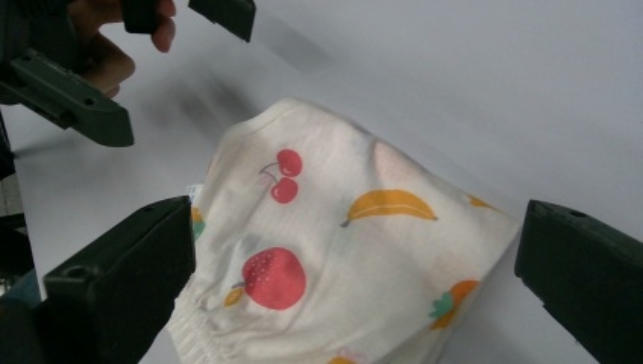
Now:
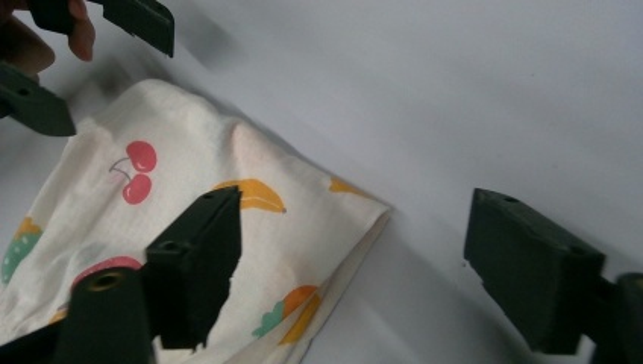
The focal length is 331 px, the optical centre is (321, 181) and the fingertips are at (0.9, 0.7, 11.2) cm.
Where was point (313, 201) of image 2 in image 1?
[462, 212]
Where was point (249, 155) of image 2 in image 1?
[394, 169]
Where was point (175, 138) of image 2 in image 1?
[321, 150]
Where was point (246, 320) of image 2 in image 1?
[412, 306]
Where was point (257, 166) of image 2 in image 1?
[404, 179]
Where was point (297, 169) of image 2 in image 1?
[440, 184]
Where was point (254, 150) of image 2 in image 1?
[399, 166]
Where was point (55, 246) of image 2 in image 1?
[223, 234]
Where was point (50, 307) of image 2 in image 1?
[223, 284]
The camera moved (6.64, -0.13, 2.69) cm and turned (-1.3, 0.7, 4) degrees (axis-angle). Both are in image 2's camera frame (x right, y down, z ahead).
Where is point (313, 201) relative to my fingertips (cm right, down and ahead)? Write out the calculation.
Same point in image 1: (462, 212)
Lens distortion: small
With the camera's turn undone = (462, 212) rotated by (1.3, -0.7, -4) degrees = (459, 195)
Shift in x = 459 - 313 = 146 px
Pixels from centre = 459 - 321 = 138 px
Depth = (focal length · move right - pixels from centre · move ahead) / shift = (331 · 6.64 - 138 · 2.69) / 146 = (2197.84 - 371.22) / 146 = 1826.62 / 146 = 12.5 cm
Right of the camera = (x - centre x) · depth / focal length = (313 - 321) · 12.5 / 331 = -0.3 cm
Down from the camera = (y - centre y) · depth / focal length = (201 - 181) · 12.5 / 331 = 0.8 cm
From the fingertips = (right, down, depth) - fingertips = (-0.3, 0.8, 12.5) - (0.9, 0.7, 11.2) = (-1.2, 0.1, 1.3) cm
Between the fingers? maybe
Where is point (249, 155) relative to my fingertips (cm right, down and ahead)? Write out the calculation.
Same point in image 1: (394, 169)
Lens distortion: small
With the camera's turn undone = (394, 169) rotated by (1.3, -0.7, -4) degrees = (389, 157)
Shift in x = 389 - 249 = 140 px
Pixels from centre = 389 - 321 = 68 px
Depth = (focal length · move right - pixels from centre · move ahead) / shift = (331 · 6.64 - 68 · 2.69) / 140 = (2197.84 - 182.92) / 140 = 2014.92 / 140 = 14.4 cm
Right of the camera = (x - centre x) · depth / focal length = (249 - 321) · 14.4 / 331 = -3.1 cm
Down from the camera = (y - centre y) · depth / focal length = (155 - 181) · 14.4 / 331 = -1.1 cm
From the fingertips = (right, down, depth) - fingertips = (-3.1, -1.1, 14.4) - (0.9, 0.7, 11.2) = (-4.0, -1.8, 3.2) cm
Between the fingers? no
